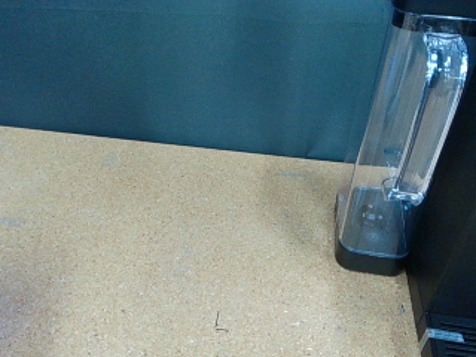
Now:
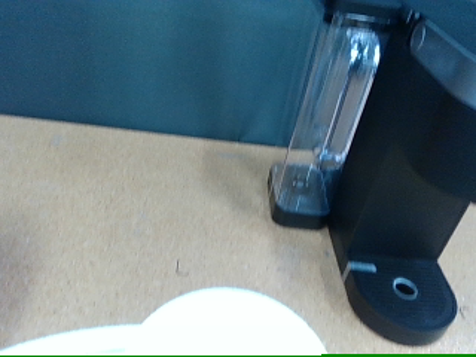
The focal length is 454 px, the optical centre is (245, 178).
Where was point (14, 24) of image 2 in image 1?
[64, 39]
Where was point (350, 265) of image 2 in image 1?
[429, 333]
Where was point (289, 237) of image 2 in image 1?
[356, 283]
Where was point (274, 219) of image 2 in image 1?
[338, 260]
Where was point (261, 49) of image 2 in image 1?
[330, 51]
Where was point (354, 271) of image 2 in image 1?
[434, 340]
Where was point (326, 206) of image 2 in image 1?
[404, 245]
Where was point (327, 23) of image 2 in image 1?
[397, 27]
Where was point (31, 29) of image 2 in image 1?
[82, 43]
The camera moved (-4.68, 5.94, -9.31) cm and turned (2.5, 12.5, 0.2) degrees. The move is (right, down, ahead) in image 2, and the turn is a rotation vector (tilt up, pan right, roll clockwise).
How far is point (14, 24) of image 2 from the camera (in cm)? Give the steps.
Match in image 1: (64, 39)
Lens distortion: small
Without the rotation = (64, 39) rotated by (-2.5, -12.5, -0.2) degrees = (-61, 46)
Parallax in x = -61 - 14 = -75 px
Pixels from centre = -61 - 245 = -306 px
Depth = (focal length · move right - pixels from centre · move ahead) / parallax = (454 · (-4.68) - (-306) · (-9.31)) / (-75) = (-2124.72 - 2848.86) / (-75) = -4973.58 / (-75) = 66.3 cm
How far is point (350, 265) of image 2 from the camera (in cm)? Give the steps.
Match in image 1: (429, 333)
Lens distortion: small
Without the rotation = (429, 333) rotated by (-2.5, -12.5, -0.2) degrees = (324, 345)
Parallax in y = 345 - 265 = 80 px
Pixels from centre = 345 - 178 = 167 px
Depth = (focal length · move down - pixels from centre · move ahead) / parallax = (454 · 5.94 - 167 · (-9.31)) / 80 = (2696.76 - (-1554.77)) / 80 = 4251.53 / 80 = 53.1 cm
